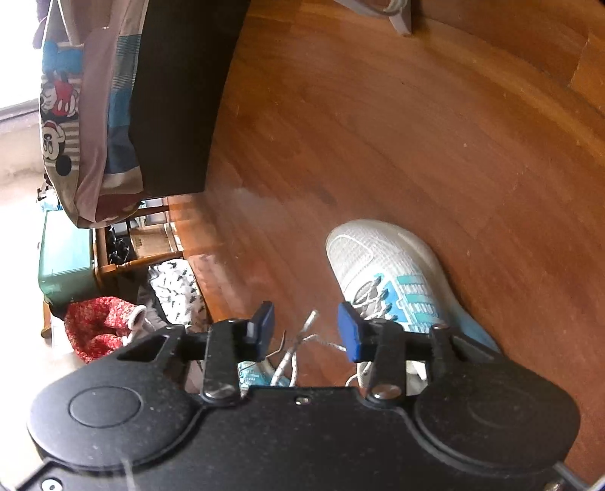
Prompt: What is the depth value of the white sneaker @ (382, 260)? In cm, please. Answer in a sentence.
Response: The photo places the white sneaker @ (382, 260) at a depth of 27.8 centimeters.

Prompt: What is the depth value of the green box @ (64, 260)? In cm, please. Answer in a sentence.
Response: The photo places the green box @ (64, 260) at a depth of 92.0 centimeters.

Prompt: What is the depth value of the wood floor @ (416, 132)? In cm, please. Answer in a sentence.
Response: The photo places the wood floor @ (416, 132) at a depth of 27.2 centimeters.

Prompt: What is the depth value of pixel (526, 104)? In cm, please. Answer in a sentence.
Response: The photo places pixel (526, 104) at a depth of 16.9 centimeters.

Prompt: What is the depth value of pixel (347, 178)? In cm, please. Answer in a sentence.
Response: The photo places pixel (347, 178) at a depth of 36.4 centimeters.

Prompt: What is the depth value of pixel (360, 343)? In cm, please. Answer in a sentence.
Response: The photo places pixel (360, 343) at a depth of 9.1 centimeters.

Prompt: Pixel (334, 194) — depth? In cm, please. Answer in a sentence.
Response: From where the picture was taken, pixel (334, 194) is about 39.0 centimeters away.

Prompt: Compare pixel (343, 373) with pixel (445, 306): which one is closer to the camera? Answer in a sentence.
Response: Comparing pixel (343, 373) with pixel (445, 306), the nearer to the camera is pixel (445, 306).

